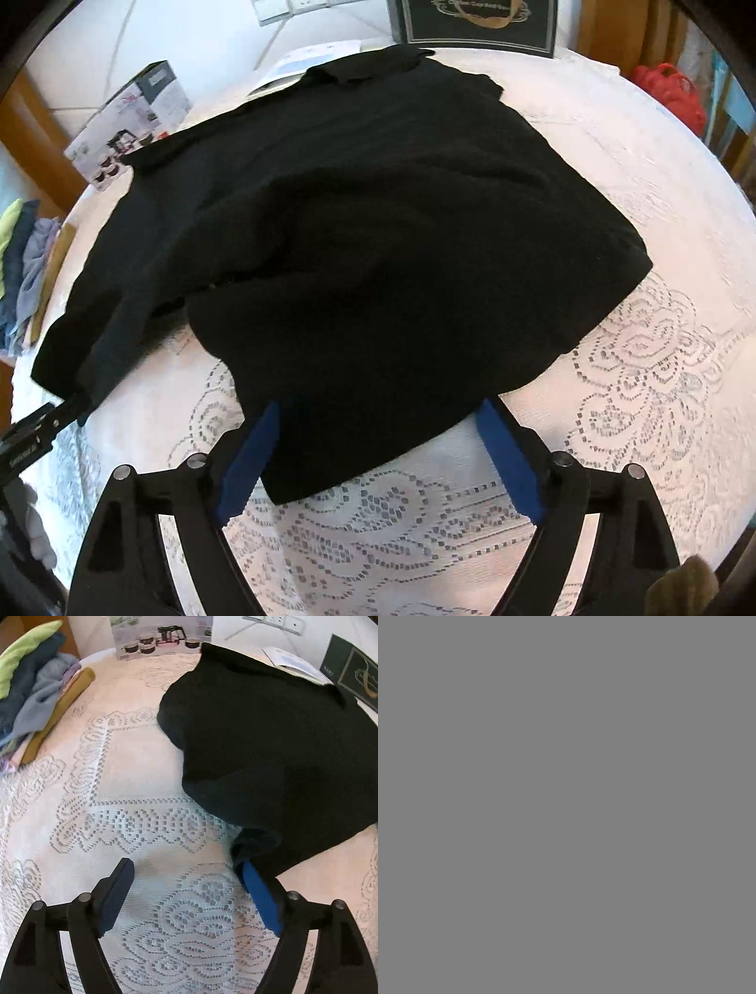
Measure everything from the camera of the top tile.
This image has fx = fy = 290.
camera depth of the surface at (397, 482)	4.2 in.
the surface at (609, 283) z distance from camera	4.5 in.
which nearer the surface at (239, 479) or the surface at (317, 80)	The surface at (239, 479).
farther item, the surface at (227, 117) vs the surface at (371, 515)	The surface at (227, 117).
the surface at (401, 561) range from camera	3.6 in.
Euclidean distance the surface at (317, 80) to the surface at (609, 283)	14.0 in.
